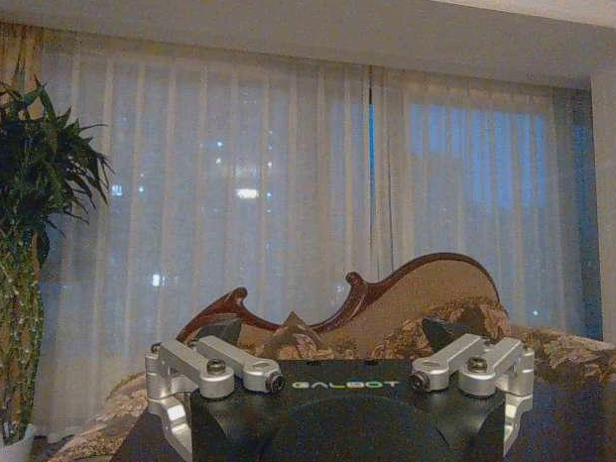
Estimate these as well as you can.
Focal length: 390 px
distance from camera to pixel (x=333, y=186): 2.65 m
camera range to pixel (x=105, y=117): 2.43 m
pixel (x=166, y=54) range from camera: 2.52 m
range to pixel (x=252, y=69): 2.61 m
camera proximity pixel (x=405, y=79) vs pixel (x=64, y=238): Pixel (x=64, y=238)
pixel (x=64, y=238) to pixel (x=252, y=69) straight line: 1.58 m
